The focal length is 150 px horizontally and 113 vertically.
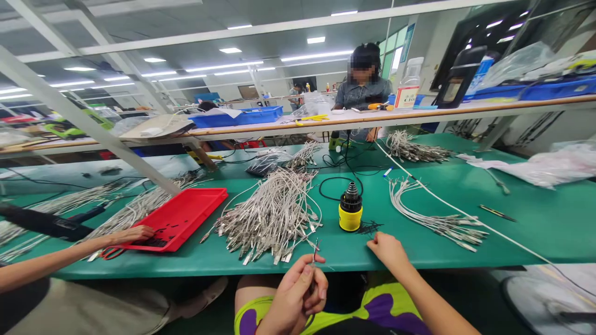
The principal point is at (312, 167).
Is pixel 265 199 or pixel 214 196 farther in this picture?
pixel 214 196

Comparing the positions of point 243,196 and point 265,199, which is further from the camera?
point 243,196

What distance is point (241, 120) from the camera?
61.7 centimetres

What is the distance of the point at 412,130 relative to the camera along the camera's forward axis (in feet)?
11.573

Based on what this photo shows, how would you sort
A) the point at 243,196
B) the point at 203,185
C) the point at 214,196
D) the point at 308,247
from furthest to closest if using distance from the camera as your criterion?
the point at 203,185 → the point at 243,196 → the point at 214,196 → the point at 308,247

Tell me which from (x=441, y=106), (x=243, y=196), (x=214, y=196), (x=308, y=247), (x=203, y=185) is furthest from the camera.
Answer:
(x=203, y=185)

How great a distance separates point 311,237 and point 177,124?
2.784 feet

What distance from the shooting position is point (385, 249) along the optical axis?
403mm

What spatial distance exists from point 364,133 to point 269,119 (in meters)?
0.997

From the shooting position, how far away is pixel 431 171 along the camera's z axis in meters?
0.856

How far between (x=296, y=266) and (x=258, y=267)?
28.8 centimetres

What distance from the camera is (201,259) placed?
20.15 inches

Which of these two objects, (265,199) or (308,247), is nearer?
(308,247)

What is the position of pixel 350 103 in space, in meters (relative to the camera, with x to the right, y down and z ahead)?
(0.306, -0.686, 1.186)

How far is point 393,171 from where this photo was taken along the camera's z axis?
0.872 metres

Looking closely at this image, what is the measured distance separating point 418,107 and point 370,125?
0.784ft

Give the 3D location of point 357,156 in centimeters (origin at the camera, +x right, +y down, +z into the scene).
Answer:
(32.4, -10.9, 106.9)

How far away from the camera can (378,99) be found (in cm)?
109.1

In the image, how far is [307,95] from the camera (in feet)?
1.982

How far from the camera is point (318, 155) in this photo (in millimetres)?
1160

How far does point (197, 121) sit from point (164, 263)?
0.714m

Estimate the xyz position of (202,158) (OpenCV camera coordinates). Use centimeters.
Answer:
(-77.7, -8.3, 102.7)

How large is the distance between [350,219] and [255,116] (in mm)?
630
